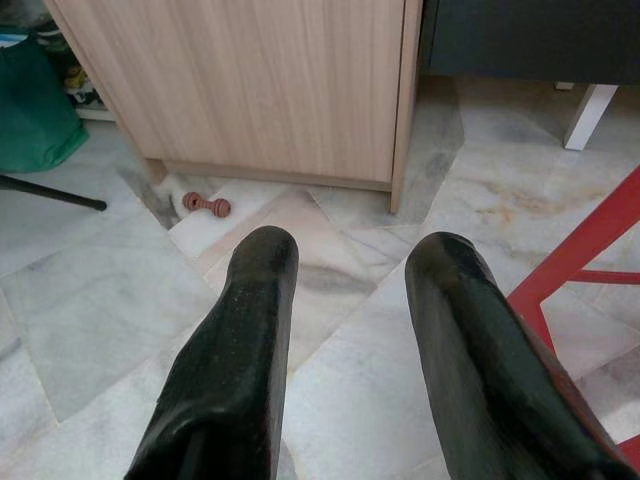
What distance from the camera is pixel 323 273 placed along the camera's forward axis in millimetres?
796

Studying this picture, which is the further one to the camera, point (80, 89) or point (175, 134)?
point (80, 89)

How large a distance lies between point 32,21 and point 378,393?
1202mm

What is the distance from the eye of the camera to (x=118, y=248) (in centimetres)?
87.6

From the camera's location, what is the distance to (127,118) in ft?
2.709

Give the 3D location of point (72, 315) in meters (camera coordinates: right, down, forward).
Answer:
(-0.488, 0.144, 0.788)

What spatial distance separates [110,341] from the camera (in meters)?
0.748

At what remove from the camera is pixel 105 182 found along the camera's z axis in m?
1.005

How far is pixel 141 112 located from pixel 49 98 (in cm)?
40.4

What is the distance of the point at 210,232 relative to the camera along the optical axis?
34.60 inches

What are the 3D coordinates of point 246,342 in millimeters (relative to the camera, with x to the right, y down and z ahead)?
(-12, 15, 61)

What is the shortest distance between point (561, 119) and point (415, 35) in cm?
64.3

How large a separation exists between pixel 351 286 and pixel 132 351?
1.366ft

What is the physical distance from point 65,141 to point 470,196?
1036 mm

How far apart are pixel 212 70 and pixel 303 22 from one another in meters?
0.193

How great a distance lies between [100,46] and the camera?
699mm

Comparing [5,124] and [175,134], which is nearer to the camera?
[175,134]

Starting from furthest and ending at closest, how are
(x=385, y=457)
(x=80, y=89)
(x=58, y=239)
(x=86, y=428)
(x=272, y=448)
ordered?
(x=80, y=89)
(x=58, y=239)
(x=86, y=428)
(x=385, y=457)
(x=272, y=448)

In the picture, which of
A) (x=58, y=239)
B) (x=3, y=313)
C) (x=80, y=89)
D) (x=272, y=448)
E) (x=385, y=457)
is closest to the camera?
(x=272, y=448)

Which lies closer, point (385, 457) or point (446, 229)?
point (385, 457)

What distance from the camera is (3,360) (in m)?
0.743

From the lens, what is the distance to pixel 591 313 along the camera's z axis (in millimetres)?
703

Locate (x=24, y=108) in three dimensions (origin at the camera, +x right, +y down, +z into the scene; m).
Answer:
(-0.713, -0.319, 0.963)
